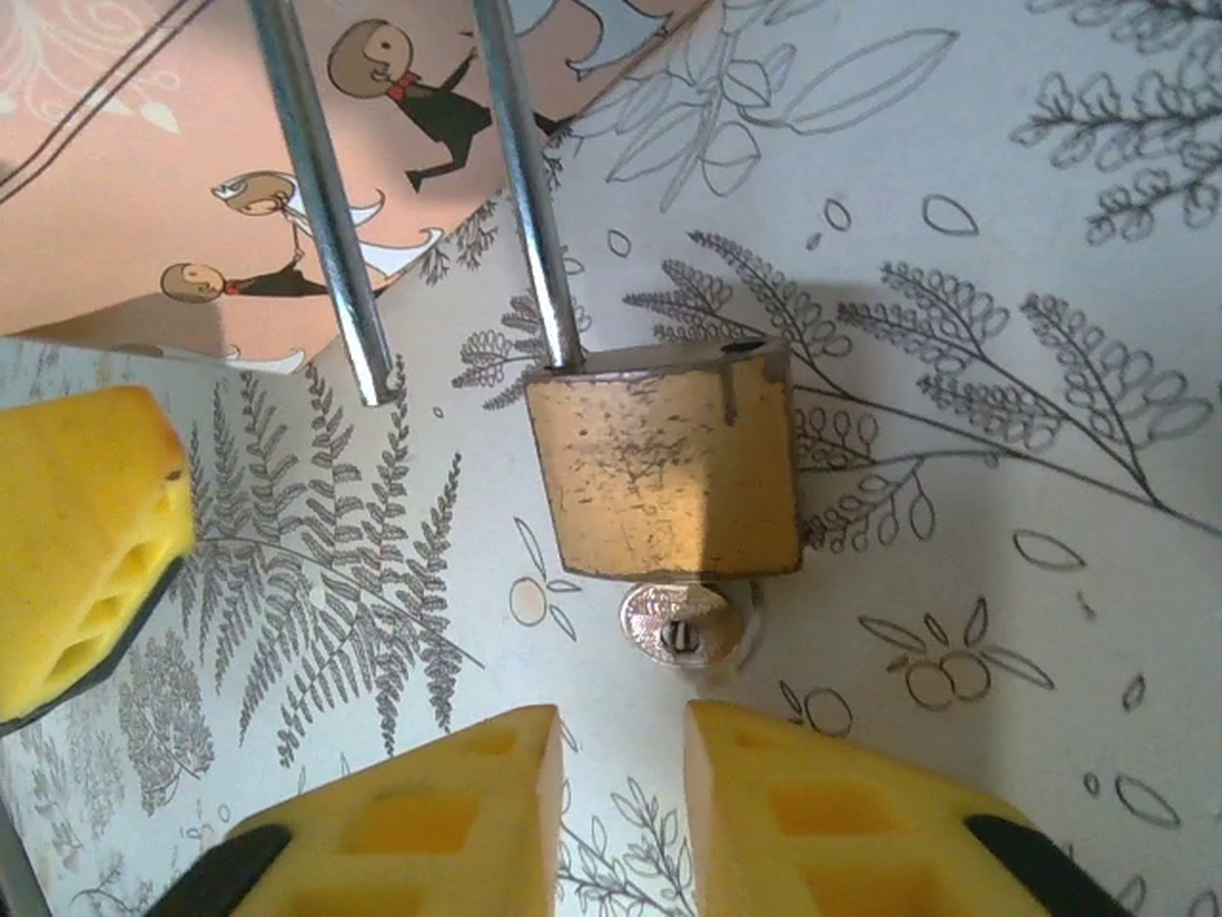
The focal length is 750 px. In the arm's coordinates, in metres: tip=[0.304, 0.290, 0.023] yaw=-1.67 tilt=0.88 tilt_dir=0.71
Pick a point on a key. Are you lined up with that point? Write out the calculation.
Key: at (673, 621)
Spot straight below the gripper: (676, 726)
Offset right in the image ≈ 0.007 m
Offset up in the image ≈ 0.015 m
Image right, in the arm's axes = (cos(yaw), sin(yaw)) = (cos(-1.67), sin(-1.67)) = (-0.099, -0.995)
Image up, in the arm's axes = (-sin(yaw), cos(yaw)) = (0.995, -0.099)
Move = offset right · image right + offset up · image up = 0.007 · (-0.099, -0.995) + 0.015 · (0.995, -0.099) = (0.014, -0.008) m
Target = tip + move = (0.304, 0.290) + (0.014, -0.008) = (0.318, 0.282) m
Length of the move = √(0.014² + (-0.008)²) = 0.016 m
Lined up (within 0.02 m)? 0.016 < 0.02, so yes
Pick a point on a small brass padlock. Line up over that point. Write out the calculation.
Small brass padlock: at (663, 469)
Spot straight below the gripper: (676, 726)
Offset right in the image ≈ 0.014 m
Offset up in the image ≈ 0.033 m
Image right, in the arm's axes = (cos(yaw), sin(yaw)) = (cos(-1.67), sin(-1.67)) = (-0.099, -0.995)
Image up, in the arm's axes = (-sin(yaw), cos(yaw)) = (0.995, -0.099)
Move = offset right · image right + offset up · image up = 0.014 · (-0.099, -0.995) + 0.033 · (0.995, -0.099) = (0.031, -0.017) m
Target = tip + move = (0.304, 0.290) + (0.031, -0.017) = (0.335, 0.273) m
Length of the move = √(0.031² + (-0.017)²) = 0.035 m
Lined up before moving (within 0.02 m)? 0.035 ≥ 0.02, so no
